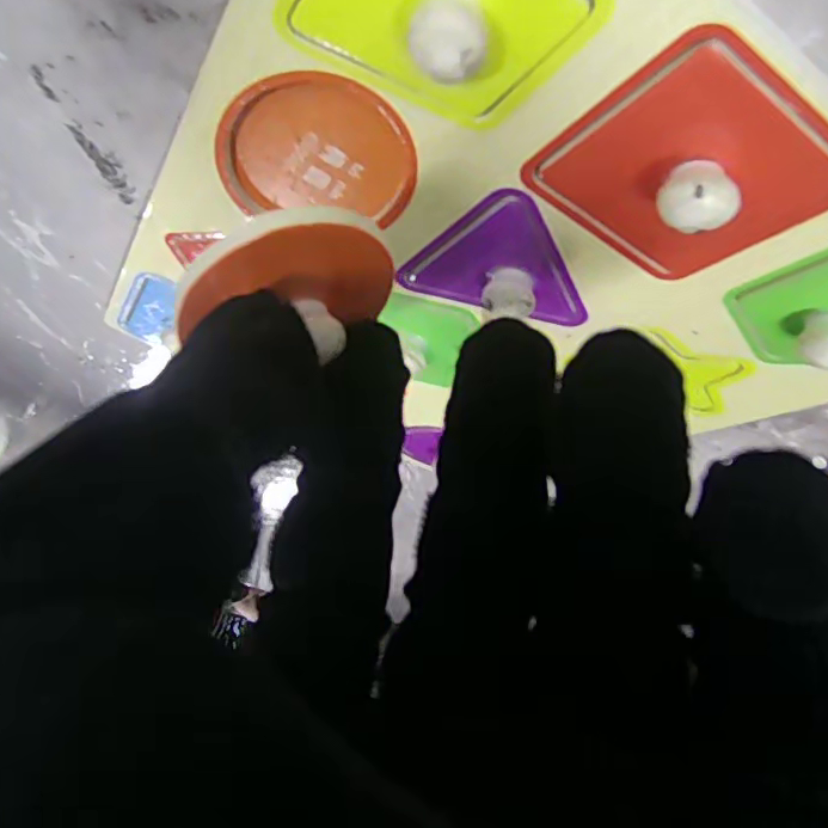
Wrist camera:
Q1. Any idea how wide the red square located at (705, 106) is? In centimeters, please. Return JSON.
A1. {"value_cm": 4.5}

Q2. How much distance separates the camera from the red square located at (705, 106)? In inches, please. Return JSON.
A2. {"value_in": 4.5}

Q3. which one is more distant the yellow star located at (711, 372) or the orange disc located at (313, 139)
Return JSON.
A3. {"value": "yellow star"}

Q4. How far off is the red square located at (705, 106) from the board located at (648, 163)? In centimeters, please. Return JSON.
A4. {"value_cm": 1.5}

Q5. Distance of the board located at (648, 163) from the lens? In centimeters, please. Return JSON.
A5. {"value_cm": 12.7}

